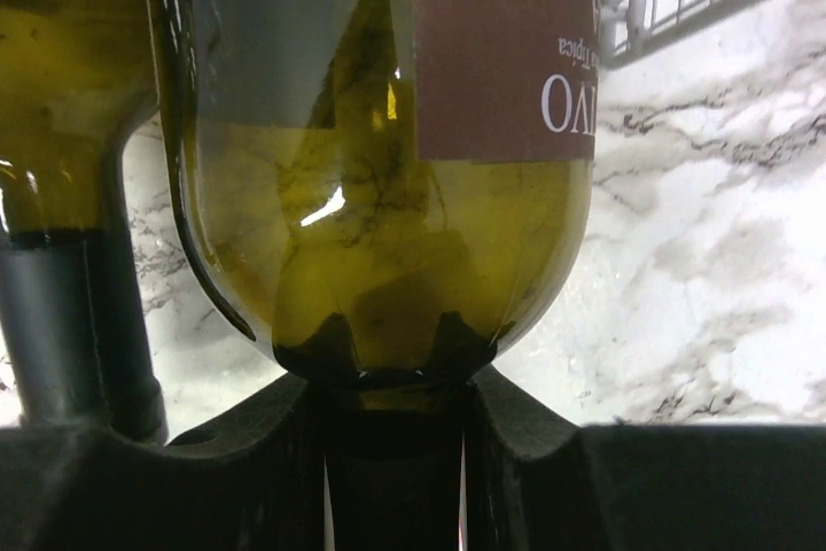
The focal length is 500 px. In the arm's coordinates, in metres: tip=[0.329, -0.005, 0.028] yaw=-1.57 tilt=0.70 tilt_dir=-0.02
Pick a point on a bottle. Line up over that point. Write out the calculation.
Bottle: pixel (44, 94)
Spot straight below the gripper: (402, 341)
Offset right in the image ≈ -0.064 m
Offset up in the image ≈ 0.063 m
Image right, in the arm's axes = (cos(yaw), sin(yaw)) = (cos(-1.57), sin(-1.57)) = (0.001, -1.000)
Image up, in the arm's axes = (-sin(yaw), cos(yaw)) = (1.000, 0.001)
Move = offset right × image right + offset up × image up = -0.064 × (0.001, -1.000) + 0.063 × (1.000, 0.001) = (0.063, 0.064) m
Goal = tip + move = (0.329, -0.005) + (0.063, 0.064) = (0.392, 0.059) m
Length of the move = √(0.063² + 0.064²) = 0.090 m
Lined up to begin with (within 0.02 m)? 0.090 ≥ 0.02, so no
